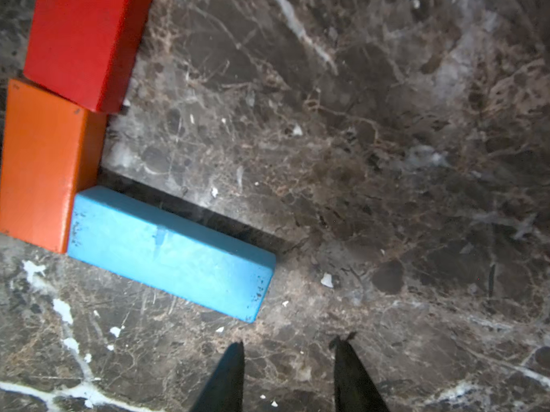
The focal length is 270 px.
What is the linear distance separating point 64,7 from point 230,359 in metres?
0.124

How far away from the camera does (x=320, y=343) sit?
142 mm

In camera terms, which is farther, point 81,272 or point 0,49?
point 81,272

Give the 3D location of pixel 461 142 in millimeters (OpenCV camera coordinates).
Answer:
(79, -25, 111)

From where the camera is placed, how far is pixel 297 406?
0.154 metres

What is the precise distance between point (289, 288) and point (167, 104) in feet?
0.316

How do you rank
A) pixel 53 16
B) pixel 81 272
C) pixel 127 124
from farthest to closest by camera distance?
pixel 81 272, pixel 127 124, pixel 53 16

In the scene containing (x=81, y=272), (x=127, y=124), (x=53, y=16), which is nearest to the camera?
(x=53, y=16)

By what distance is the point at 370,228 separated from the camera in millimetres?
123

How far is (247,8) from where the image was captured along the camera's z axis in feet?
0.338

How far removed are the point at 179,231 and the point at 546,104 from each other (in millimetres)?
159

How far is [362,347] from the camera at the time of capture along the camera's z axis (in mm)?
141

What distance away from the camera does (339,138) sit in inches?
4.46

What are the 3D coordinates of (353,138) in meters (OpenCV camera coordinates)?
(0.033, -0.027, 0.113)

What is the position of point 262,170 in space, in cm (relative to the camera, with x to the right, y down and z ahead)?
(-0.5, -1.5, 11.9)

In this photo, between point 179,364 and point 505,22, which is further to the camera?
point 179,364

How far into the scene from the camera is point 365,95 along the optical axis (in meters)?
0.108

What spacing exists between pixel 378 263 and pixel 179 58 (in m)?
0.121

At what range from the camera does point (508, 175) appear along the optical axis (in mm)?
113

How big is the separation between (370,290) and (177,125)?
0.115 metres

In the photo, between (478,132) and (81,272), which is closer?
(478,132)

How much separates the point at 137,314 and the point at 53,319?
0.046 meters

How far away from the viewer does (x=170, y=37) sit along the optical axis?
108 millimetres
